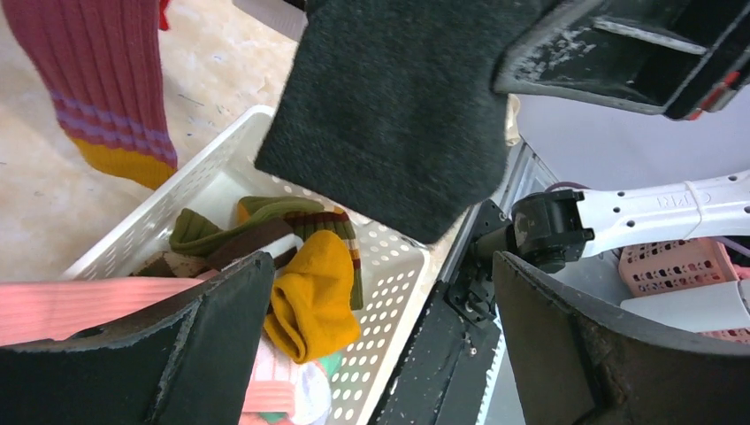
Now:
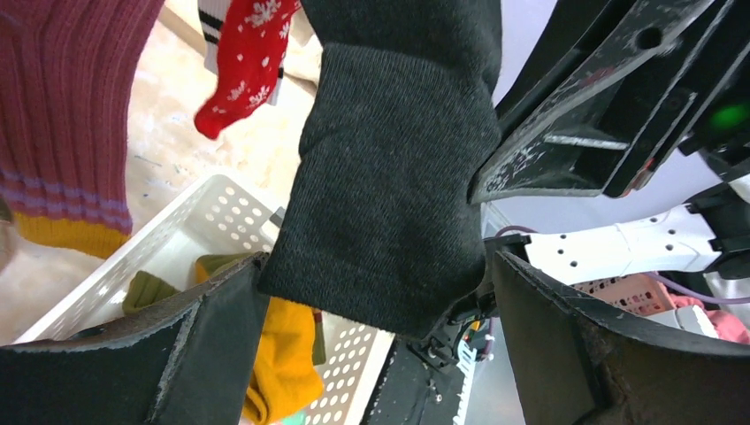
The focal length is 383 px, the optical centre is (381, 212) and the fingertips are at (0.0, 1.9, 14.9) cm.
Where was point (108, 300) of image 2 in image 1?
[157, 234]
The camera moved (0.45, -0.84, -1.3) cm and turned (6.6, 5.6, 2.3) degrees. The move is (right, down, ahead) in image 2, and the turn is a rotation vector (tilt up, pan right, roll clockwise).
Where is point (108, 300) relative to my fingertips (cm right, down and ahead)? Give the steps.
Match in image 1: (157, 234)
Lens distortion: small
Without the rotation = (157, 234) rotated by (-6.6, -5.6, -2.3) degrees = (102, 292)
Shift in y = 292 - 300 = -8 px, too small to triangulate
Estimated depth ≈ 28.9 cm
Right of the camera ≈ -20.9 cm
Down from the camera ≈ 6.7 cm
Offset = (right, down, depth) - fingertips = (-20.9, 6.7, 28.9) - (0.0, 1.9, 14.9) = (-20.9, 4.8, 14.0) cm
Would the fingertips close on that exact spot? no
